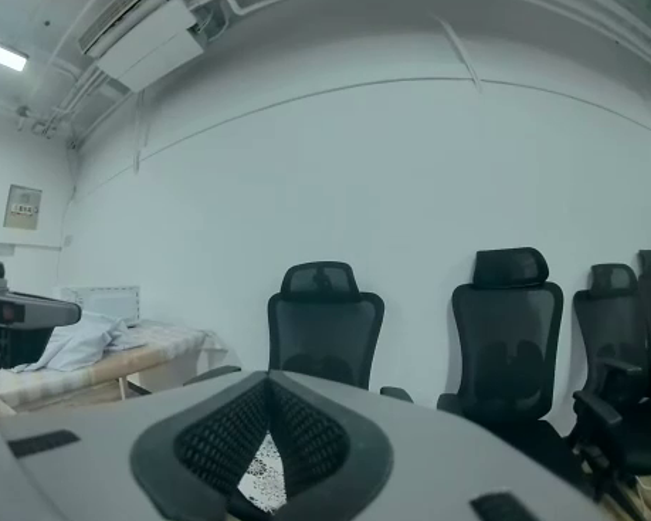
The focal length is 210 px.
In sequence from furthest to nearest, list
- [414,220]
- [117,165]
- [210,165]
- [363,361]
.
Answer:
1. [117,165]
2. [210,165]
3. [414,220]
4. [363,361]

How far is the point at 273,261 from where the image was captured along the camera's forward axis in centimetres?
108.4

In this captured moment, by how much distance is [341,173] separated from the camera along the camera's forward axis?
41.65 inches

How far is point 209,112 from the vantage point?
4.108 ft

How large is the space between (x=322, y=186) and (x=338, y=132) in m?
0.320

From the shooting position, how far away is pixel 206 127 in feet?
4.075

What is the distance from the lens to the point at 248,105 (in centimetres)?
118.8

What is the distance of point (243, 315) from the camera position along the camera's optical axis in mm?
1094

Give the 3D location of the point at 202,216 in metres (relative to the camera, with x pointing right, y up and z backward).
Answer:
(-0.764, 0.289, -1.187)

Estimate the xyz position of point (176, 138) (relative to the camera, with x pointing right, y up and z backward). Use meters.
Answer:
(-1.116, 0.996, -1.297)

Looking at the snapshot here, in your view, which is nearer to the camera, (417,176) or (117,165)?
(417,176)

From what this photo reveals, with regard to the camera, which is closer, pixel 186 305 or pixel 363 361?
pixel 363 361

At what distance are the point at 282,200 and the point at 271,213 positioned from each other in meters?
0.091

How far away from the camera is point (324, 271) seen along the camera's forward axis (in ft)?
3.066

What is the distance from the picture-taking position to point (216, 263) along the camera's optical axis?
1.146 meters

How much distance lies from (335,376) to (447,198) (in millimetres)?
931

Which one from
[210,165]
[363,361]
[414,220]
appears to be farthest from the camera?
[210,165]

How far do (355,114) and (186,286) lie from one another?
1.438 m

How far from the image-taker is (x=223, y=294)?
1124mm

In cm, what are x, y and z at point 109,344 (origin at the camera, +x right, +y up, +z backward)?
(-82.8, -33.4, -53.7)

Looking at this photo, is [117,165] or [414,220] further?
[117,165]

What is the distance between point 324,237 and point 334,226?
0.238 ft

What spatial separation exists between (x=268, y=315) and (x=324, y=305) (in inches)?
10.60
